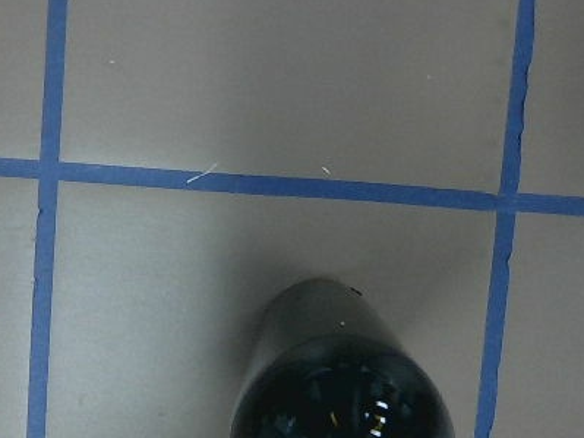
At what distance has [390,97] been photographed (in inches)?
13.94

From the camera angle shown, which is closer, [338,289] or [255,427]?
[255,427]

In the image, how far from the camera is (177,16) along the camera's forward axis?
1.152 ft

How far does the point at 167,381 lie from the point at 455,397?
0.512 feet

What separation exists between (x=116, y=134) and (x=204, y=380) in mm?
139

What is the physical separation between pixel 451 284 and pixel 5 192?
0.792 feet

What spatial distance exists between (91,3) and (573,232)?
27.9cm

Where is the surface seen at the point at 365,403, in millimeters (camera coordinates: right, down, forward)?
(21, 54, 196)

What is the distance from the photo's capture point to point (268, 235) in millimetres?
359

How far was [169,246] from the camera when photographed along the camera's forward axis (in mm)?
359

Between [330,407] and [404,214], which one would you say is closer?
[330,407]

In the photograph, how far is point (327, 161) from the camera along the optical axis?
356 millimetres

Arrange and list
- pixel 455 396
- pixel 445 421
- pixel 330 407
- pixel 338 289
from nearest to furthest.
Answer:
pixel 330 407 < pixel 445 421 < pixel 338 289 < pixel 455 396

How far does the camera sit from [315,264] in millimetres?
360

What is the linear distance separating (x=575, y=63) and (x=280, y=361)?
0.239m

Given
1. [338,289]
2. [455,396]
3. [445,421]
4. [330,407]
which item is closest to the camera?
[330,407]

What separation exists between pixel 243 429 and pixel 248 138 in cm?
18.1

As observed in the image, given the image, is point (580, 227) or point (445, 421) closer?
point (445, 421)

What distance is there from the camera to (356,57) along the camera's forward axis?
0.353 metres

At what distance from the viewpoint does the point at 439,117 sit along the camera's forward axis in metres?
0.355

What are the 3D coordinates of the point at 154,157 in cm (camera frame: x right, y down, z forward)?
(-7.2, -3.2, 35.6)

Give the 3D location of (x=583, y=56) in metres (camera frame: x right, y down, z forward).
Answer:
(0.152, -0.085, 0.353)

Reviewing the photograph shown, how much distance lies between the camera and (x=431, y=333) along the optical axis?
36.3cm
